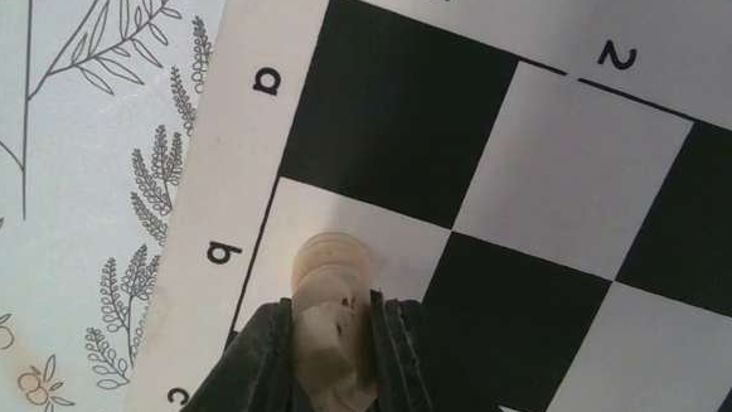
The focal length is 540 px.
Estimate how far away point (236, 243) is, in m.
0.112
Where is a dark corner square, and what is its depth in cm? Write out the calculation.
Pixel: (405, 87)
Edge pixels: (305, 83), (485, 141)
Size in pixels = √((485 − 305)² + (141 − 83)²) = 189 px
Actual size ≈ 3.7 cm
Depth = focal length × actual size ÷ size in pixels = 540 × 3.7 ÷ 189 = 10.6 cm
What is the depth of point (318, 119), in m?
0.105
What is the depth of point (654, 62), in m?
0.102
